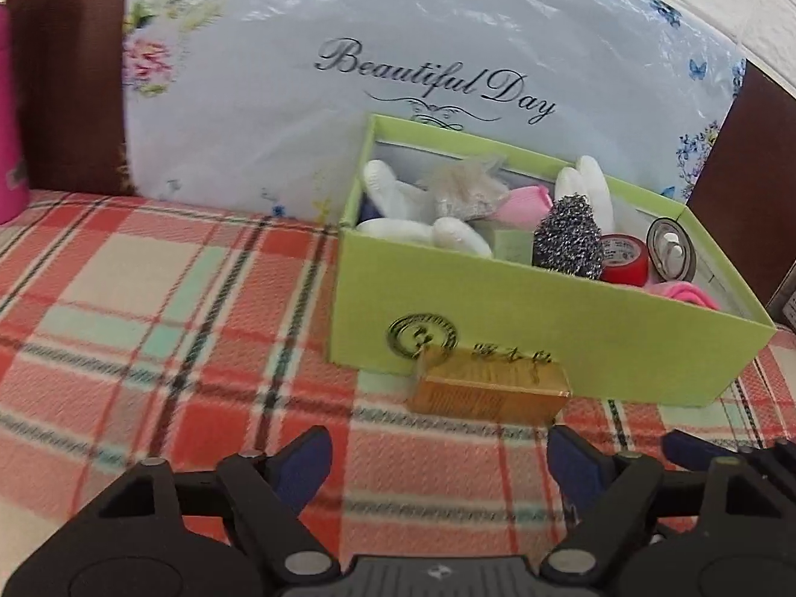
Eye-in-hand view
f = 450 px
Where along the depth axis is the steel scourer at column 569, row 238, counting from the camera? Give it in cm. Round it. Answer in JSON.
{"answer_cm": 24}
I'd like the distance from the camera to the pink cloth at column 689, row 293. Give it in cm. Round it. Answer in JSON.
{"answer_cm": 23}
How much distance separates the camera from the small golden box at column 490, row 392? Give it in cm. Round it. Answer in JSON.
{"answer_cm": 22}
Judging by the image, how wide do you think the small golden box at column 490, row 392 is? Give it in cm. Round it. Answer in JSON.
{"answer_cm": 4}
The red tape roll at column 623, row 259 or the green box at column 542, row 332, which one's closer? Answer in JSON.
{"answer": "green box"}
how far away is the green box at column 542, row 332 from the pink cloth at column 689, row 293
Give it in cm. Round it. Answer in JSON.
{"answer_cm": 9}
